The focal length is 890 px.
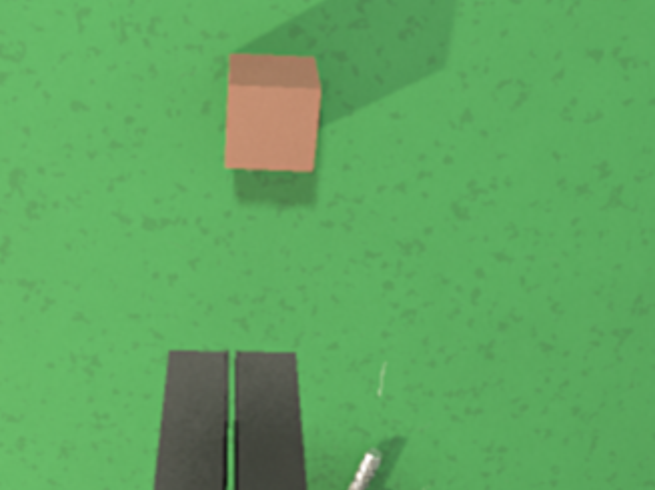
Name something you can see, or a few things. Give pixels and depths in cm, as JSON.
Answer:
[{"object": "bolt", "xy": [357, 489], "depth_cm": 34.4}, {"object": "block", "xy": [271, 113], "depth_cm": 24.0}]

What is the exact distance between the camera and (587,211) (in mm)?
295

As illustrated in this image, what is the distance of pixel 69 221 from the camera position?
28.0 cm

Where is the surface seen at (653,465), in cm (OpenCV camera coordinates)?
(12.4, 8.4, 35.8)

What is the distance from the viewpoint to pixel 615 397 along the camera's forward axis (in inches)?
13.31

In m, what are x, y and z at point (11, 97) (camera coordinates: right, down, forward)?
(-0.094, -0.044, 0.257)

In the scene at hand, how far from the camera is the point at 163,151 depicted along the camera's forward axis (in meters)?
0.27

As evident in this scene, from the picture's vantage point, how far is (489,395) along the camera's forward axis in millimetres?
333

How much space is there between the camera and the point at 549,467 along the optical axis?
35.5 centimetres

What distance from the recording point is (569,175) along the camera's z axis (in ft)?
0.94

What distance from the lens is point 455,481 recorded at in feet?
1.17
